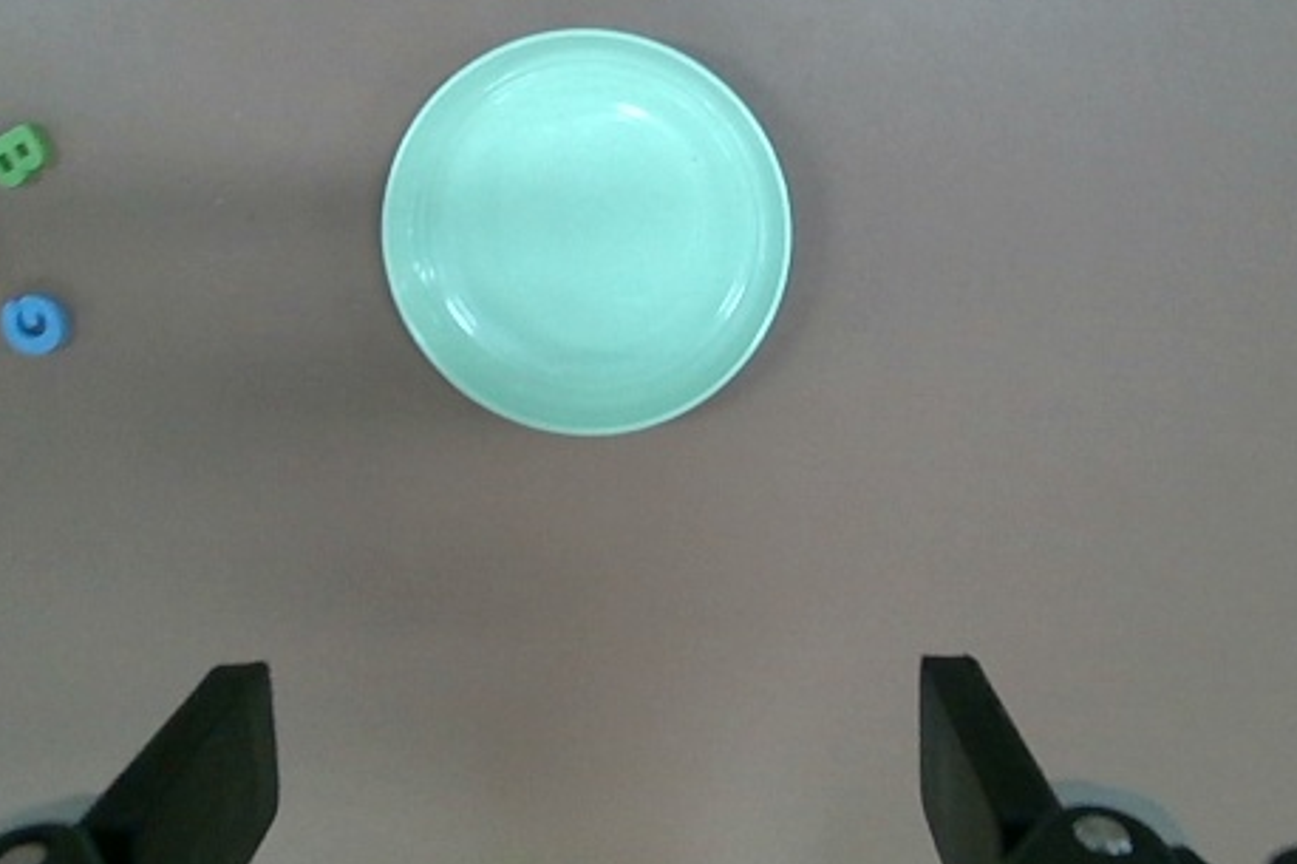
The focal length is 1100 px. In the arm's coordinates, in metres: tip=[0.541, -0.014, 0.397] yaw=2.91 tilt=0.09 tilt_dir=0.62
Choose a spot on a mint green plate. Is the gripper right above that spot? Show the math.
Mint green plate: at (584, 230)
Where the gripper would land: (686, 254)
Offset right in the picture ≈ -0.050 m
Offset up in the picture ≈ 0.013 m
Picture right, in the arm's axes = (cos(yaw), sin(yaw)) = (cos(2.91), sin(2.91)) = (-0.973, 0.230)
Picture up, in the arm's axes = (-sin(yaw), cos(yaw)) = (-0.230, -0.973)
Move = offset right × picture right + offset up × picture up = -0.050 × (-0.973, 0.230) + 0.013 × (-0.230, -0.973) = (0.046, -0.024) m
New position = tip + move = (0.541, -0.014) + (0.046, -0.024) = (0.587, -0.038) m
Distance to move = √(0.046² + (-0.024)²) = 0.052 m
Lined up (within 0.02 m)? 0.052 ≥ 0.02, so no
